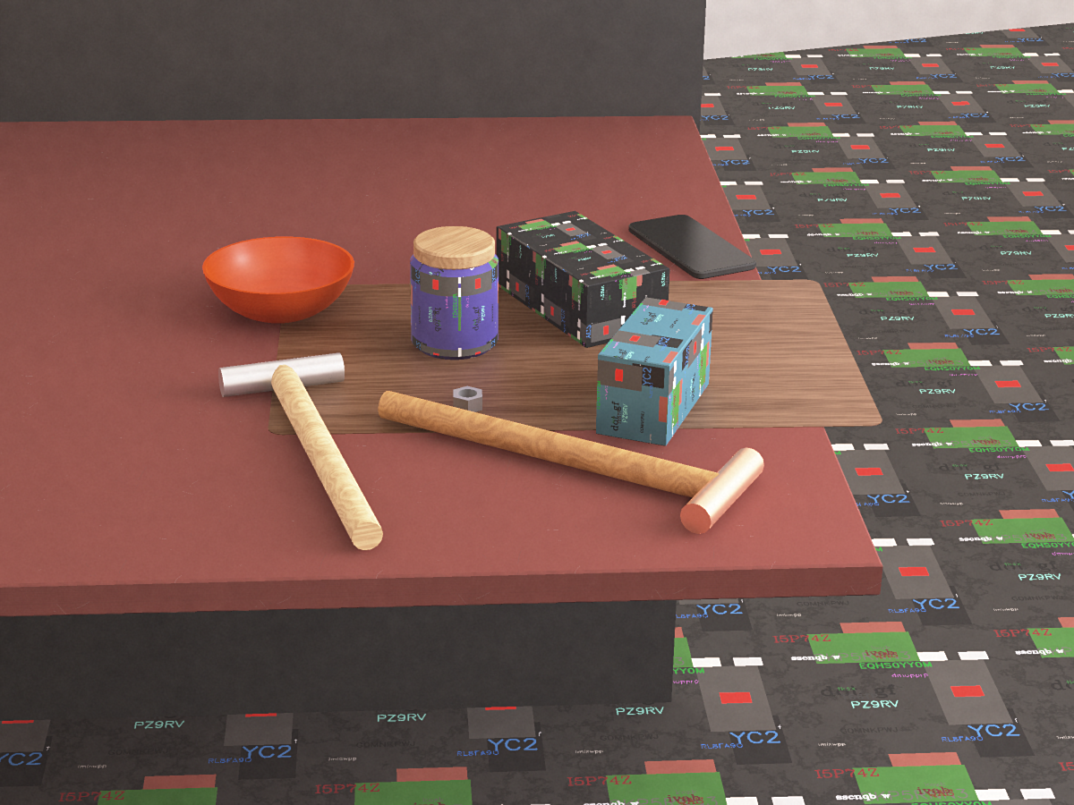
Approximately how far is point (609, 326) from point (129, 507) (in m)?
0.52

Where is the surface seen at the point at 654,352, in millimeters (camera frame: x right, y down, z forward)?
(101, -42, 1788)

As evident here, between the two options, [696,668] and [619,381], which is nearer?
[619,381]

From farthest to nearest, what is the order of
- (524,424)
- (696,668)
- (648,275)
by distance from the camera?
(696,668) > (648,275) > (524,424)

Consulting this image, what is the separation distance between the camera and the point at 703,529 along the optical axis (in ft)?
5.45

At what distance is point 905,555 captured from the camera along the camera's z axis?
338.0 centimetres

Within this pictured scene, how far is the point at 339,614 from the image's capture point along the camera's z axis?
2895 millimetres

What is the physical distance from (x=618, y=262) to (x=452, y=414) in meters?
0.29

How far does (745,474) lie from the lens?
5.612 feet

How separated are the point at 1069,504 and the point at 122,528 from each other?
7.373 ft

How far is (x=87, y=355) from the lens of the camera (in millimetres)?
1952

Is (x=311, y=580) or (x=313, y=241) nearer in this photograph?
(x=311, y=580)

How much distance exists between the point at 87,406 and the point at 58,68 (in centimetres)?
80.7

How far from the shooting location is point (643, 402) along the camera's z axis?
5.869ft

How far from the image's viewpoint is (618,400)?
5.894ft

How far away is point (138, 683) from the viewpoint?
292.3 centimetres

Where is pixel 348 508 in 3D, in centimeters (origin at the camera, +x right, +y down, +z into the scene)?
(-14.8, 8.3, 164.6)
